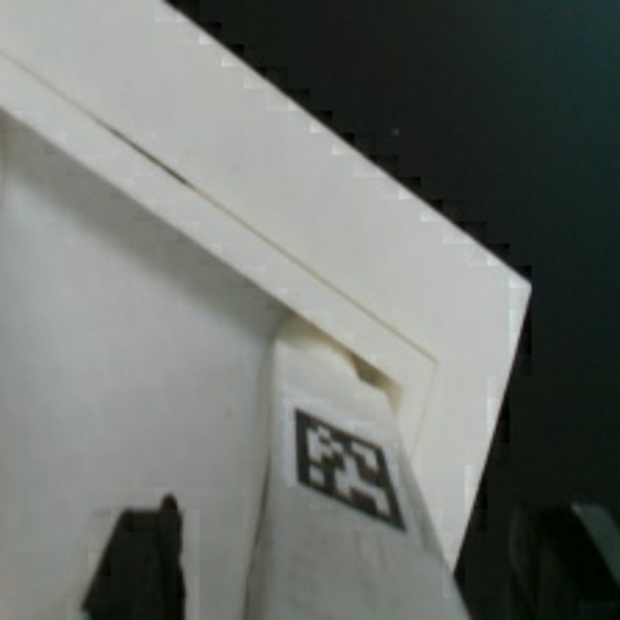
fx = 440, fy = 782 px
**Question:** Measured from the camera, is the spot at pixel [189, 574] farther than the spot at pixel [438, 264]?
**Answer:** yep

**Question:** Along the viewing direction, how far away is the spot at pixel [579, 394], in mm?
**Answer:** I'd say 159 millimeters.

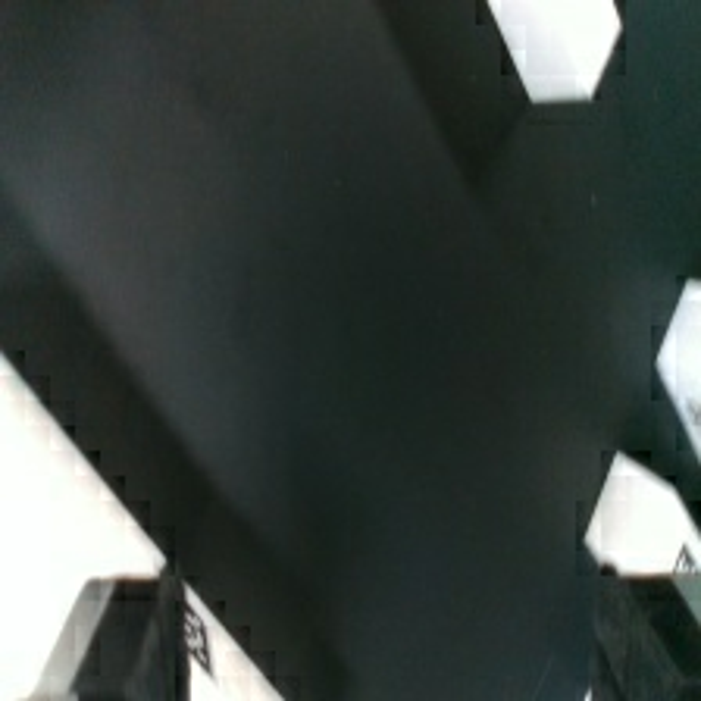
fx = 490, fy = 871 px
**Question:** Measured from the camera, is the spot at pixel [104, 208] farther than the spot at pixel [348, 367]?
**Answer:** nope

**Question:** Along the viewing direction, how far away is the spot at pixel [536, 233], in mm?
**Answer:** I'd say 218 millimeters.

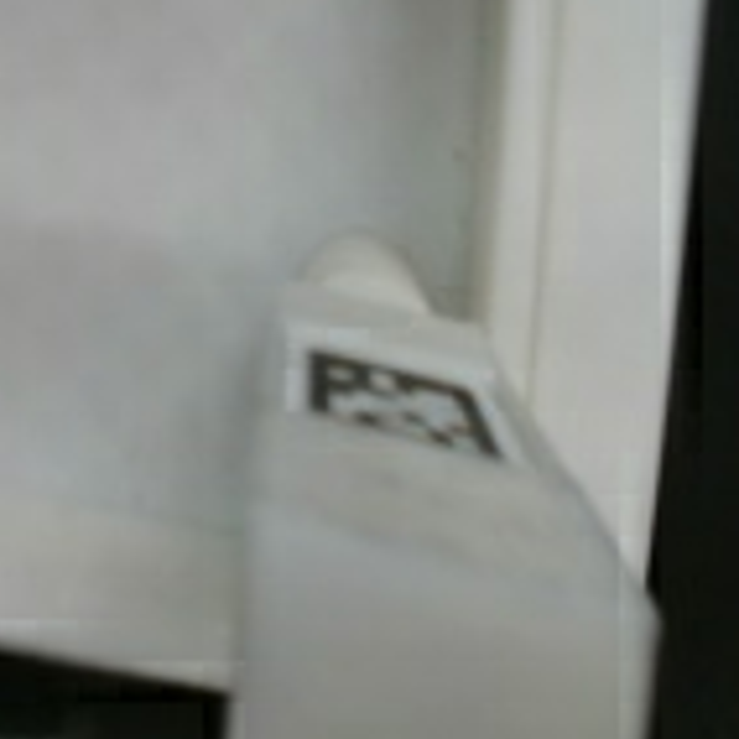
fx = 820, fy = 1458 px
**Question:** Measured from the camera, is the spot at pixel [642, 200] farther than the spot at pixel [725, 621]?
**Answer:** nope

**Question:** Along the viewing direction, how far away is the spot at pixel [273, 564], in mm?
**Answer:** I'd say 70 millimeters.

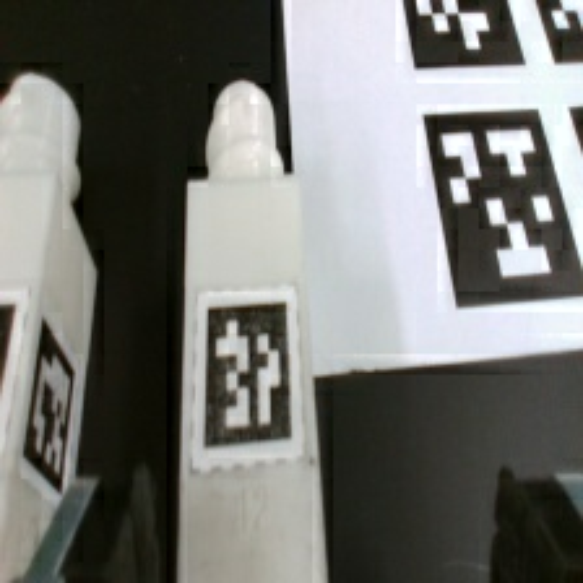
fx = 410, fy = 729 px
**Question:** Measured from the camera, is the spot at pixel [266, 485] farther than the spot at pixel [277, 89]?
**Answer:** nope

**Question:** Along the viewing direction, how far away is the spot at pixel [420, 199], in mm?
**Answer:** I'd say 150 millimeters.

